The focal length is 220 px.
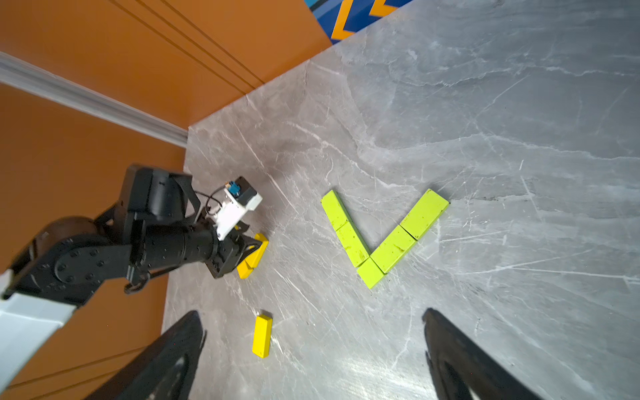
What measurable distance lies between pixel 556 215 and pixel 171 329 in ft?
1.141

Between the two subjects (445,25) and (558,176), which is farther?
(445,25)

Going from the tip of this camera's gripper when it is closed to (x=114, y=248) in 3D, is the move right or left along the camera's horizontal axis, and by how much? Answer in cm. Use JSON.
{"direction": "left", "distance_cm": 22.4}

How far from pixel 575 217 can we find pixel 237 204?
41.0 cm

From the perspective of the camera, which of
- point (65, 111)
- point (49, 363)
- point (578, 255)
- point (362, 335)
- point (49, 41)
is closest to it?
point (578, 255)

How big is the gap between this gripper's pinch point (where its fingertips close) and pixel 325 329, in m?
0.309

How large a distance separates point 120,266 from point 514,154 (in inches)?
18.86

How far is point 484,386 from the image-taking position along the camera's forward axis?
0.203 ft

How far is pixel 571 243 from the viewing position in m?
0.227

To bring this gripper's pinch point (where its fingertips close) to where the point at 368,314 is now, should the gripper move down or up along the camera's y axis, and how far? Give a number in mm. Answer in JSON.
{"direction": "down", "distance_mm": 113}

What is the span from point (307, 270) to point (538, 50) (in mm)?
429

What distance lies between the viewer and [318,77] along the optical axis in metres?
0.482

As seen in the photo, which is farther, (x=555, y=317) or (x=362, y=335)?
(x=362, y=335)

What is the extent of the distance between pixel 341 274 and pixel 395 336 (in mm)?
107

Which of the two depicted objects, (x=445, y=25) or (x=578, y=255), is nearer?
(x=578, y=255)

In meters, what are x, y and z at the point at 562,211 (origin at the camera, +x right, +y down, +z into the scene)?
(0.262, 0.016, 0.235)

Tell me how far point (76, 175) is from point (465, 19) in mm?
894

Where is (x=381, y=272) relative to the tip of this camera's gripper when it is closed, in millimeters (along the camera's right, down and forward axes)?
(96, 51, 220)

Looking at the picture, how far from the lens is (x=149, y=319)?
0.655 meters

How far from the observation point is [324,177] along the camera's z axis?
1.384ft

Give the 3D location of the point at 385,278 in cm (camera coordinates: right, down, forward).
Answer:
(10.5, 11.3, 32.5)

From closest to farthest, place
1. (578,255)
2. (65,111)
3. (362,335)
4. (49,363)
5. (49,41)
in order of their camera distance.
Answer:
(578,255)
(362,335)
(49,41)
(49,363)
(65,111)

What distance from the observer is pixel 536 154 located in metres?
0.256

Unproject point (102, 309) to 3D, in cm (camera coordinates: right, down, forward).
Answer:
(-54.4, 27.6, 58.0)

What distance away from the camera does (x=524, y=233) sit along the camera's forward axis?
249 mm

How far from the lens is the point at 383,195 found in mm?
349

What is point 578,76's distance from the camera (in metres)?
0.249
